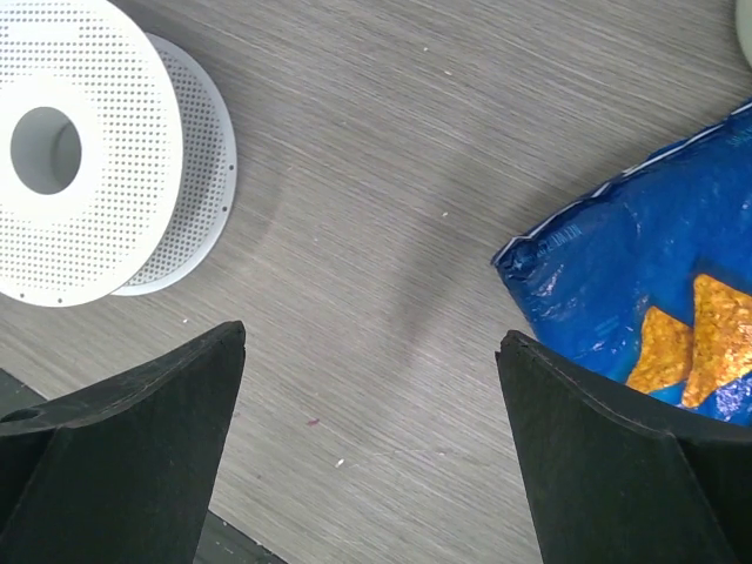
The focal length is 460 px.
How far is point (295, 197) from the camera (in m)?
0.325
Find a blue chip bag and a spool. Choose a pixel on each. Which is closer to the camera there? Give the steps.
Blue chip bag: pixel (625, 252), depth ≈ 24.7 cm
Spool: pixel (119, 175), depth ≈ 27.7 cm
Depths: 24.7 < 27.7
Closer to the camera: blue chip bag
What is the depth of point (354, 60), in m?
0.308
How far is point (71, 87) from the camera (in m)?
0.278
